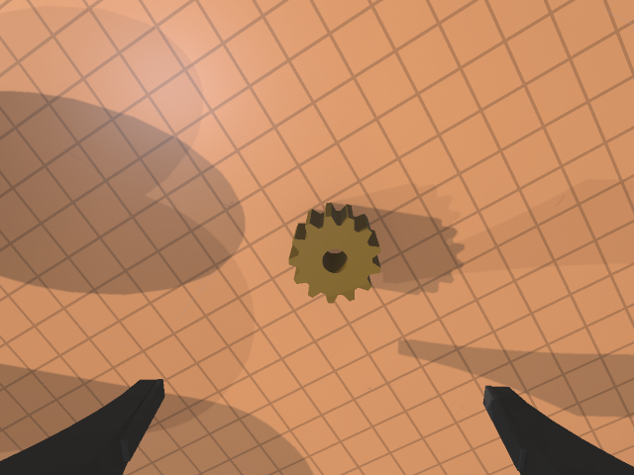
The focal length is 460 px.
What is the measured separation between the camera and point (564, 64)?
117 millimetres

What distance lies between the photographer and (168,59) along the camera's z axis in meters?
0.119

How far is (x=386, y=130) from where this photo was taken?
12.3cm

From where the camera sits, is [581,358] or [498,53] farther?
[581,358]

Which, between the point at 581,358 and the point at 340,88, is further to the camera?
the point at 581,358

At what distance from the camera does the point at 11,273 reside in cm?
13.9

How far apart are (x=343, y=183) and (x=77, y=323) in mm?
94

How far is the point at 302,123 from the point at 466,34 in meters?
0.047

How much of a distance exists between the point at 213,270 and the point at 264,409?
5.1 centimetres

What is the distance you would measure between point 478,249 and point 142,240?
99 mm

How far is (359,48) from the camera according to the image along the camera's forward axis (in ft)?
0.385

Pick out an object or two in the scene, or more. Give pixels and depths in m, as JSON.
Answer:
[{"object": "gear", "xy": [335, 265], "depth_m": 0.124}]

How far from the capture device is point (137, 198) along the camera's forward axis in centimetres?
13.1

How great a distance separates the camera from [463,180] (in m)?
0.126

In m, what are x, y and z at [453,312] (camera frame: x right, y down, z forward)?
(0.041, 0.023, 0.138)

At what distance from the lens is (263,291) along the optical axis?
0.138 meters

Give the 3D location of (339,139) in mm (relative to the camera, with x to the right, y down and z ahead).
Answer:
(6, -27, 124)
